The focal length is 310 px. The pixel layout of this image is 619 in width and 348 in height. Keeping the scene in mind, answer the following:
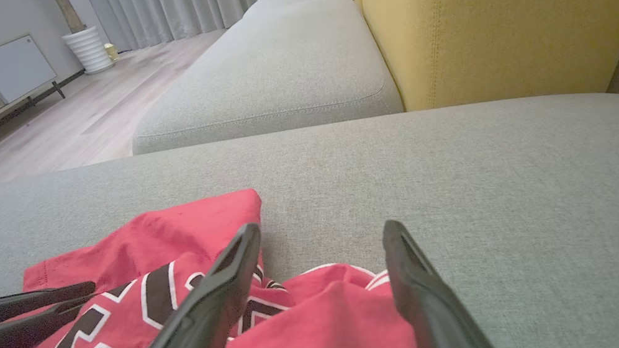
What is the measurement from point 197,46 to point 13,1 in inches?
58.23

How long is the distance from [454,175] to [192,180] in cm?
27.2

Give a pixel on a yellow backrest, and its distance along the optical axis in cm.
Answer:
(477,20), 42.8 cm

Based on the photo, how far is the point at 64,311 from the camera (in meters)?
0.191

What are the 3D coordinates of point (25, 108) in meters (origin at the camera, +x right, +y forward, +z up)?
(-2.321, 2.535, 0.535)

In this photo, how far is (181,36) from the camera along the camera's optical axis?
3.698 meters

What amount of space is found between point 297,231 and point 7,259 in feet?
1.015

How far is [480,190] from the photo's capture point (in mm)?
246

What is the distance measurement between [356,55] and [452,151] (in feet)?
1.517

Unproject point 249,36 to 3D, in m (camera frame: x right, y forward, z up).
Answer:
(-0.184, 0.996, 0.422)

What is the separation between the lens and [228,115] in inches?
23.65

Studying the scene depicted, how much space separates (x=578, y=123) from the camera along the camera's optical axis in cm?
30.8

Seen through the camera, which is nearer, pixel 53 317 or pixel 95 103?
pixel 53 317

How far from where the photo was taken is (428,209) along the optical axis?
0.238 m

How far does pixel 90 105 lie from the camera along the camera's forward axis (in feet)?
7.269

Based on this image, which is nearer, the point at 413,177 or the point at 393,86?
the point at 413,177

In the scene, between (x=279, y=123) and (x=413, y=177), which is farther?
(x=279, y=123)

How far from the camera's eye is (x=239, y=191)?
242 mm
